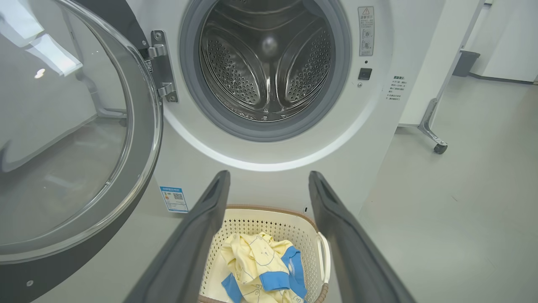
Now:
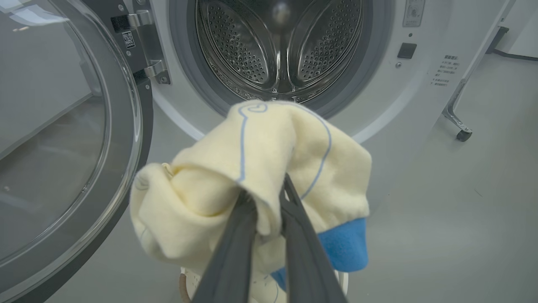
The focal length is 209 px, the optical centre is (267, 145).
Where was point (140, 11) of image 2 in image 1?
[157, 45]
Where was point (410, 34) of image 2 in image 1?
[366, 61]
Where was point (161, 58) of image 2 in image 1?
[171, 81]
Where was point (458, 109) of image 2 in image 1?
[435, 125]
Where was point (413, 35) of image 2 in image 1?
[368, 62]
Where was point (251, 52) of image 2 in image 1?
[245, 78]
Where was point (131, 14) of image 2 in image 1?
[150, 47]
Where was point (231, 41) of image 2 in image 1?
[227, 68]
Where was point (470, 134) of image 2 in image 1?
[445, 147]
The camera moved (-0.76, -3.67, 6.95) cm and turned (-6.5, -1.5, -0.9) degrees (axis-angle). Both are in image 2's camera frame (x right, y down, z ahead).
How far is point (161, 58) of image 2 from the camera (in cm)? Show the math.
In image 1: (171, 81)
Lens distortion: small
Corrected for the turn = (171, 81) rotated by (6.5, 1.5, 0.9) degrees = (175, 53)
Disparity in x = 175 - 161 = 14 px
Pixels from centre = 175 - 267 = -92 px
Depth = (focal length * move right - pixels from centre * move ahead) / disparity = (209 * (-0.76) - (-92) * 6.95) / 14 = (-158.84 - (-639.4)) / 14 = 480.56 / 14 = 34.3 cm
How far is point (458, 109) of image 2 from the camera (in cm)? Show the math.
In image 1: (435, 125)
Lens distortion: too large to triangulate
Estimated depth ~ 115.5 cm
